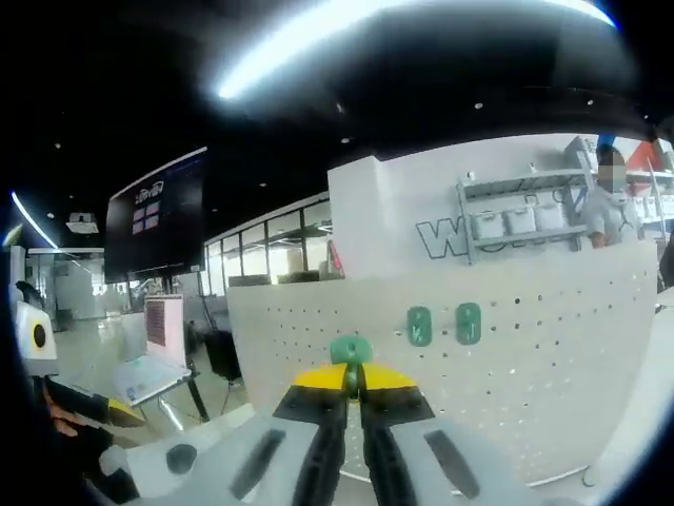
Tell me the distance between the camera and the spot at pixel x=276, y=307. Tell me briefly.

Its depth is about 0.32 m.

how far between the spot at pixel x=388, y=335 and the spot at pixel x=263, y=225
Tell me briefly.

The distance is about 5.01 m.

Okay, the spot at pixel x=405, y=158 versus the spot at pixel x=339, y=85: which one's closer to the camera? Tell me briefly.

The spot at pixel x=339, y=85.

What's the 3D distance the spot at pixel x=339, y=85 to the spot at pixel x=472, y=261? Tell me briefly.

2.02 m or so.

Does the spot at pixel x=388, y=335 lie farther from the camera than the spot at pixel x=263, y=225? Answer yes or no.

no

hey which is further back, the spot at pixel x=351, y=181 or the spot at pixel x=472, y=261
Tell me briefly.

That's the spot at pixel x=351, y=181.

